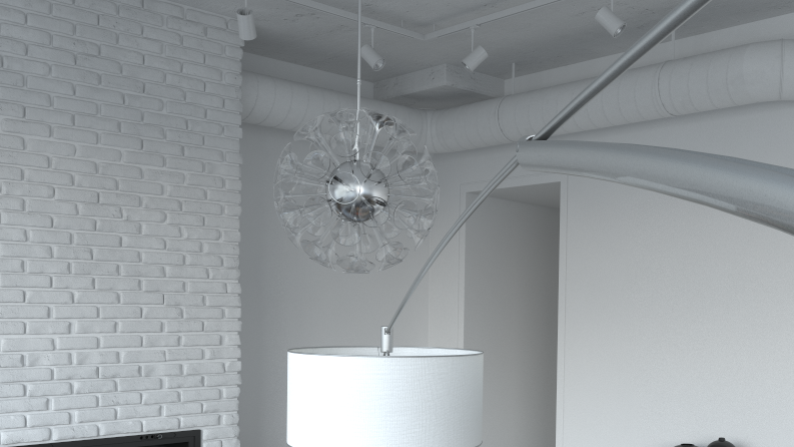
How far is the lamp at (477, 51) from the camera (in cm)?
499.8
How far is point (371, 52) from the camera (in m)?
4.962
